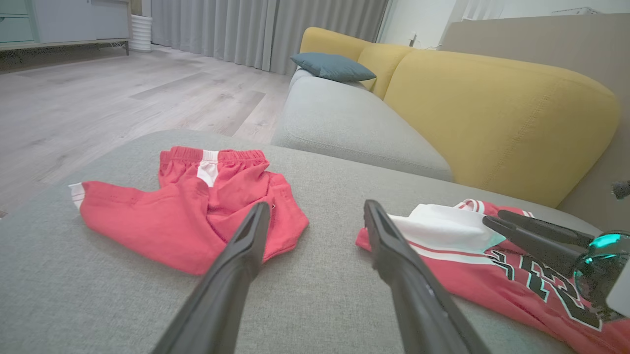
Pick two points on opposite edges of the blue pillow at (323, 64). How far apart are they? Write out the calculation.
Physical size ≈ 64.5 cm
Opposite edges: (291, 56), (375, 77)
Size in pixels = √((375 - 291)² + (77 - 56)²) = 87 px
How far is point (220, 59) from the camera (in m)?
3.38
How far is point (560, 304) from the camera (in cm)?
25.3
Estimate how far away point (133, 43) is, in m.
2.51
